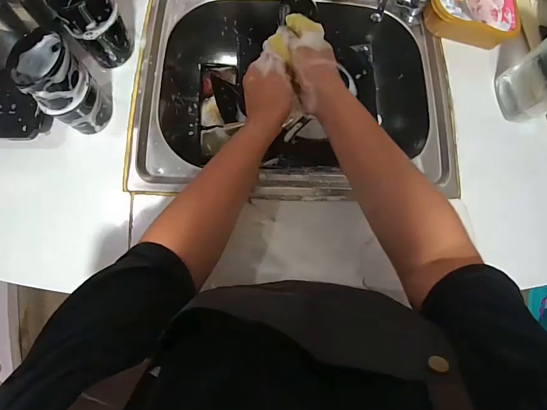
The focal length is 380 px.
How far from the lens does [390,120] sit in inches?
27.24

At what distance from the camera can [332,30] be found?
0.608 m

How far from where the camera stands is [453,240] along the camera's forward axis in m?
0.346

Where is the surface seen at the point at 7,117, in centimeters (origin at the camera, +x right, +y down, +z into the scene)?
(-37.1, -11.2, 42.5)

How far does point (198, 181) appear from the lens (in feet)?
1.297

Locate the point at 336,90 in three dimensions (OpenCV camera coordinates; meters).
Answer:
(0.071, -0.125, 0.403)

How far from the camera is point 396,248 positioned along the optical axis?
1.213 feet

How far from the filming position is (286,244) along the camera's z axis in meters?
0.488

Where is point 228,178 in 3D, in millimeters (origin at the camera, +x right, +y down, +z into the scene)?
(-47, -27, 391)

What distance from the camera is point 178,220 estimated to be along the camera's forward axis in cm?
36.9

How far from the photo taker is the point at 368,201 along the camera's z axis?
1.286 feet

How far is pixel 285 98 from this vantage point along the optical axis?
0.421 meters
